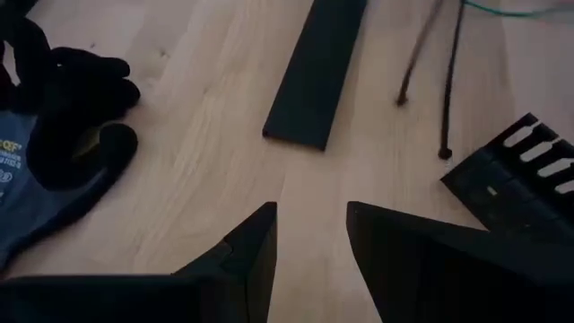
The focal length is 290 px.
Suppose the glove leans over sideways onto the flat strip. Which side of the glove should be propped, right or left, camera's view?
Answer:
right
Which way, rightward or leftward in the camera's view, must the glove be slid to knock into the flat strip?
Answer:
rightward
